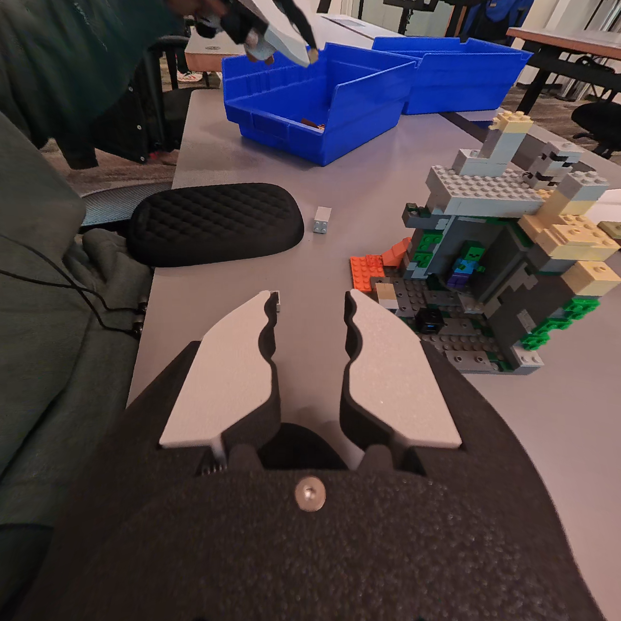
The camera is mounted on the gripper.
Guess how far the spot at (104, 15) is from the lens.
0.270 m
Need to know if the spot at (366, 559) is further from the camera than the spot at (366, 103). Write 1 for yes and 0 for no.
0
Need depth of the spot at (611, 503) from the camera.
0.153 m
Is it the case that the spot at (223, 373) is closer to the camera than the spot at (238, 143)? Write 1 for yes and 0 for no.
1
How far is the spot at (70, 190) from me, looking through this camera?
0.221 m
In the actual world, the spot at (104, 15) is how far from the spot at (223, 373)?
0.420 m
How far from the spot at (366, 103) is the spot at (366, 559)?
0.511 m
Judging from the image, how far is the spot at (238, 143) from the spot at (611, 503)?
0.587 m
